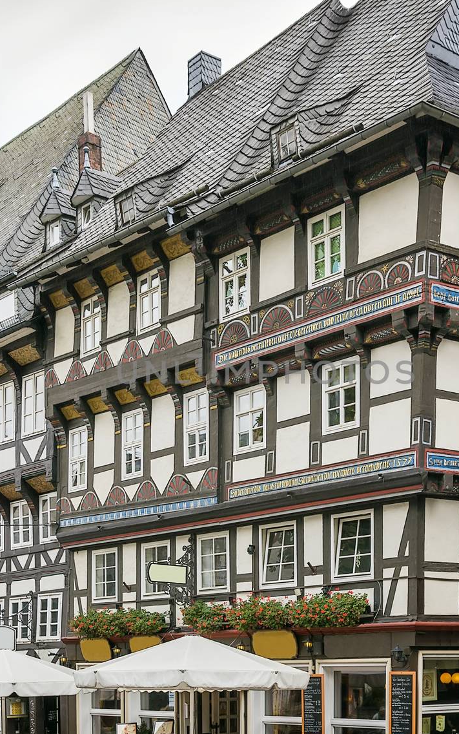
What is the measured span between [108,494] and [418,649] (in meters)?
10.7

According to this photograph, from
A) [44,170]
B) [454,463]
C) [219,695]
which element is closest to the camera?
[454,463]

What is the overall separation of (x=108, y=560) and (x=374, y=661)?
9986 millimetres

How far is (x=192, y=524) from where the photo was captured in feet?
84.7

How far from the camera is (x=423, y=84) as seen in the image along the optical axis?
21907 millimetres

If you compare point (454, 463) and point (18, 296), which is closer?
point (454, 463)

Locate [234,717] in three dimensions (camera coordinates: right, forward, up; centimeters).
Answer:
(9, 2540, -720)

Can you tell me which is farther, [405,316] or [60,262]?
[60,262]

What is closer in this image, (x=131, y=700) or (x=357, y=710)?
(x=357, y=710)

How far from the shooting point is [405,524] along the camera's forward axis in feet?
67.8

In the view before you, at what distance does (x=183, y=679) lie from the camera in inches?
718

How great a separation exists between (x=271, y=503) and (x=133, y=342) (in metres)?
6.51

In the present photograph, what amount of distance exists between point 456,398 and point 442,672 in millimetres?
4640

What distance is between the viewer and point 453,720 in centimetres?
2077

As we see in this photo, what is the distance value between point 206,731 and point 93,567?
18.4ft

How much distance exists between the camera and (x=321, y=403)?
22.9 metres

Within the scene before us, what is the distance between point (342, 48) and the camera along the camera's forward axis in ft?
92.6

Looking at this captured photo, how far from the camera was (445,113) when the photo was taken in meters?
20.2

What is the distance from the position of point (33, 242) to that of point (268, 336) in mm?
14646

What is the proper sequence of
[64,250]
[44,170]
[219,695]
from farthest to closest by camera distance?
1. [44,170]
2. [64,250]
3. [219,695]

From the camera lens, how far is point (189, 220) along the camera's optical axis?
25505mm

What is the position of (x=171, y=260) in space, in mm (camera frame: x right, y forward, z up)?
(-1289, 27471, 2372)

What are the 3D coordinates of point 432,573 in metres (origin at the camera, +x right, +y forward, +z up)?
(3.39, 20.50, -3.44)
